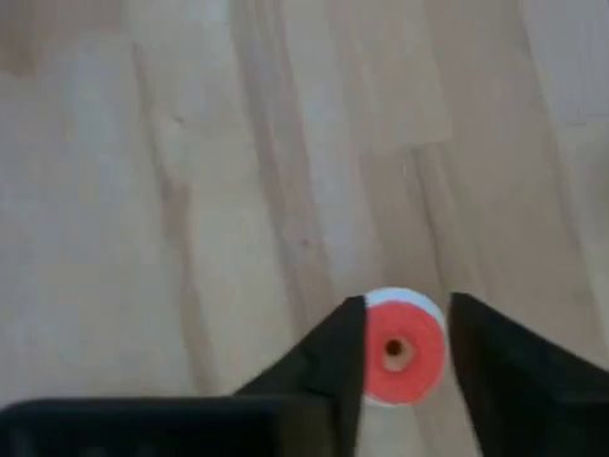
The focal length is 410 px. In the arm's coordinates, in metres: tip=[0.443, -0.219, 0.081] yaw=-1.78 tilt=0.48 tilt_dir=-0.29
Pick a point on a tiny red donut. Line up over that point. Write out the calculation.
Tiny red donut: at (401, 321)
Where the gripper would land: (385, 297)
Gap right in the image ≈ 0.006 m
Gap up in the image ≈ -0.009 m
Image right, in the arm's axes = (cos(yaw), sin(yaw)) = (cos(-1.78), sin(-1.78)) = (-0.208, -0.978)
Image up, in the arm's axes = (-sin(yaw), cos(yaw)) = (0.978, -0.208)
Move = gap right · image right + gap up · image up = 0.006 · (-0.208, -0.978) + (-0.009) · (0.978, -0.208) = (-0.010, -0.004) m
Target = tip + move = (0.443, -0.219) + (-0.010, -0.004) = (0.433, -0.223) m
Distance to move = √((-0.010)² + (-0.004)²) = 0.011 m
Lined up before moving (within 0.02 m)? 0.011 < 0.02, so yes
